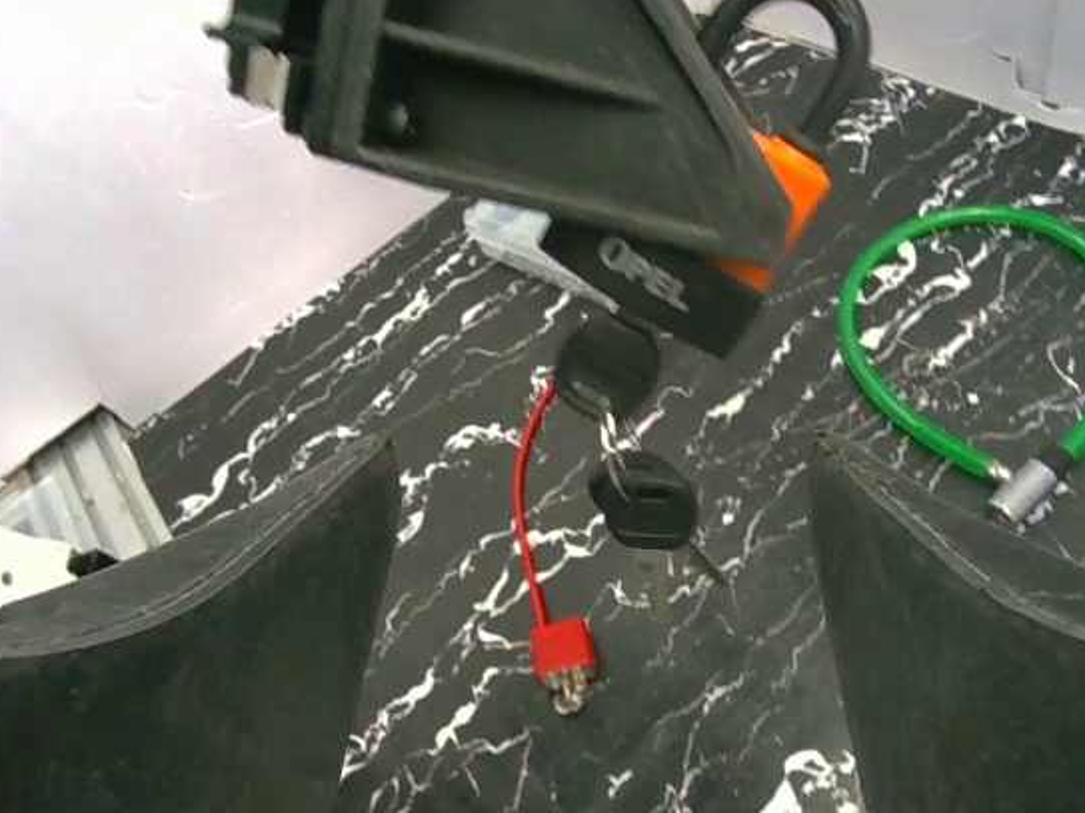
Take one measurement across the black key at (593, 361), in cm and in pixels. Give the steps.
Physical size ≈ 2.2 cm
Endpoints: (562, 346), (651, 391)
Apparent size = √((651 - 562)² + (391 - 346)²) = 100 px
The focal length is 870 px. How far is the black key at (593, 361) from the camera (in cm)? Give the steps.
Depth = focal length × physical size / apparent size = 870 × 2.2 / 100 = 19.1 cm
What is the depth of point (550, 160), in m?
0.159
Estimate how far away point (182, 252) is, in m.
0.733
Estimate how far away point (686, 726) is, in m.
0.466
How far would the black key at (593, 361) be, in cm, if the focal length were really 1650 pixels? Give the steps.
Depth = focal length × physical size / apparent size = 1650 × 2.2 / 100 = 36.3 cm
